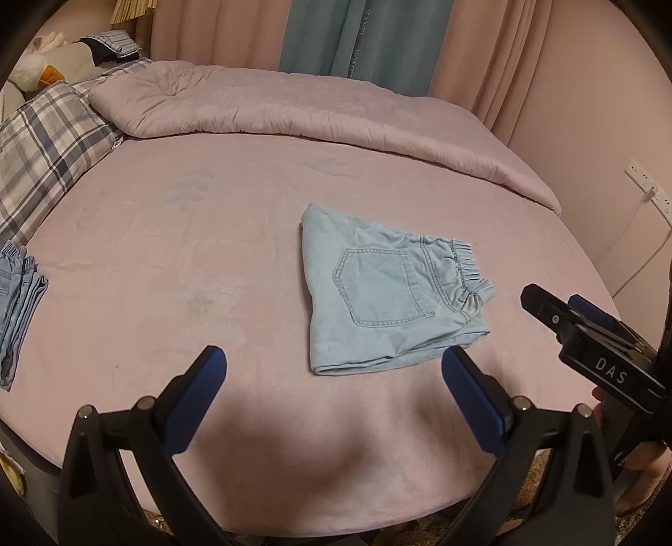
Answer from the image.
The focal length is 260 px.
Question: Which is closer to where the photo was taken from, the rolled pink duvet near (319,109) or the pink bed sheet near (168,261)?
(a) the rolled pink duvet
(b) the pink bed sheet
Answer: (b)

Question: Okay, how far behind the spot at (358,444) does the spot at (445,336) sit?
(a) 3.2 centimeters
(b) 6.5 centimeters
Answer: (b)

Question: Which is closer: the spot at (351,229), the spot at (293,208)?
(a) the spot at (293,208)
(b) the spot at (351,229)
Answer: (b)

